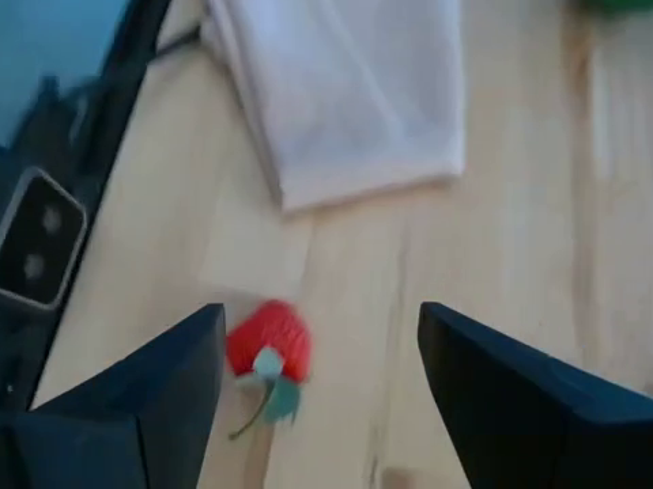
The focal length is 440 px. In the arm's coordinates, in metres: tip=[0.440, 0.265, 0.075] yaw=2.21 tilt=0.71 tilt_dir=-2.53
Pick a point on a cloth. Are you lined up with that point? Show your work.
Cloth: at (346, 95)
Going straight down, the gripper lands at: (304, 352)
Gap right in the picture ≈ 0.020 m
Gap up in the picture ≈ 0.114 m
Picture right, in the arm's axes = (cos(yaw), sin(yaw)) = (cos(2.21), sin(2.21)) = (-0.597, 0.803)
Picture up, in the arm's axes = (-sin(yaw), cos(yaw)) = (-0.803, -0.597)
Move = gap right × picture right + gap up × picture up = 0.020 × (-0.597, 0.803) + 0.114 × (-0.803, -0.597) = (-0.103, -0.052) m
Target = tip + move = (0.440, 0.265) + (-0.103, -0.052) = (0.337, 0.213) m
Length of the move = √((-0.103)² + (-0.052)²) = 0.115 m
Lined up (within 0.02 m)? 0.115 ≥ 0.02, so no
